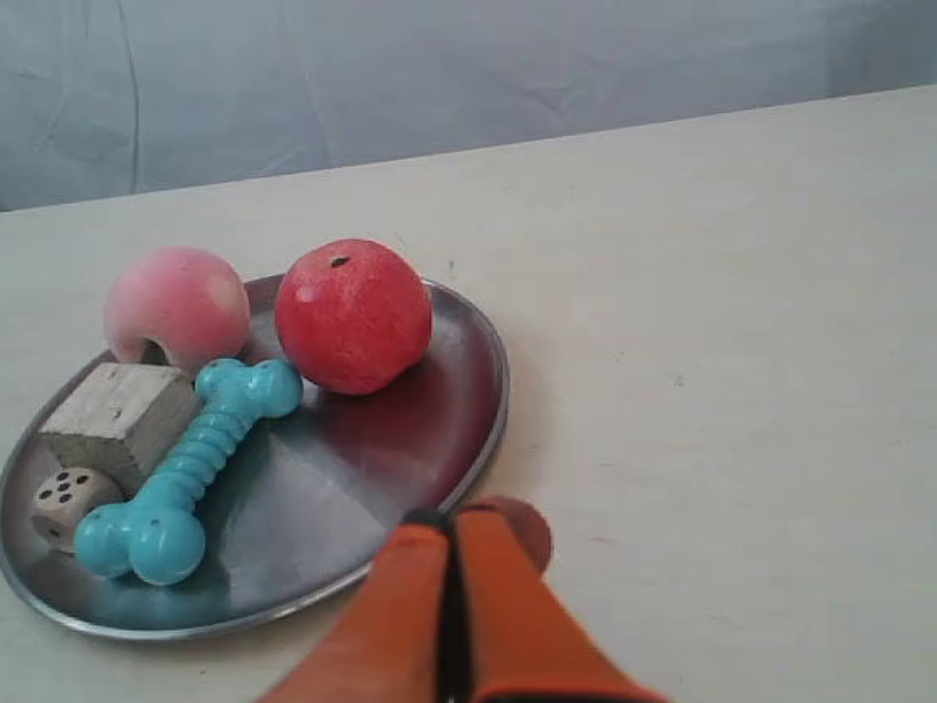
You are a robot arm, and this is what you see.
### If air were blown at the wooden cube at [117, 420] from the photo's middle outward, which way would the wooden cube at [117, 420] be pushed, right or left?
left

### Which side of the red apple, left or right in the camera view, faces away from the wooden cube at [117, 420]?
right

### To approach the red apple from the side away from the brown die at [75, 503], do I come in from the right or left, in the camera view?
right

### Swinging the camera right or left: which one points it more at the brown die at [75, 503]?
left

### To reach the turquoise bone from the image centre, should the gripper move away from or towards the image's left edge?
towards

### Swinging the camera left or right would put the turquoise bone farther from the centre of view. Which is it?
right

